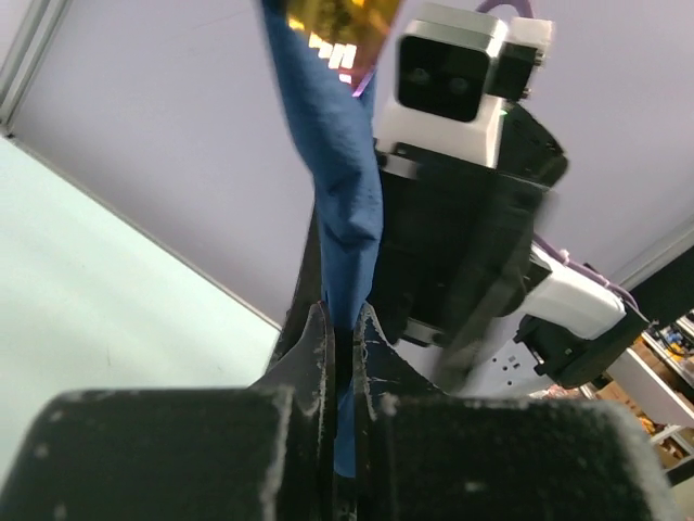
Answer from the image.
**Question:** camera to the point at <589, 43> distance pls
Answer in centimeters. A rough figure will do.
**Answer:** 65 centimeters

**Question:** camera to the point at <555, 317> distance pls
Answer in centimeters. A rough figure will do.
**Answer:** 45 centimeters

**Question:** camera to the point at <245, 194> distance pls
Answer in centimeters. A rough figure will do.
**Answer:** 76 centimeters

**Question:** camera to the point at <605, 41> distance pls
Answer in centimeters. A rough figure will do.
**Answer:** 65 centimeters

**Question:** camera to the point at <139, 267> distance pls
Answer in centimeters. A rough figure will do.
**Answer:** 66 centimeters

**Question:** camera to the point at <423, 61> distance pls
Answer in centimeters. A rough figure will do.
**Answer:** 19 centimeters

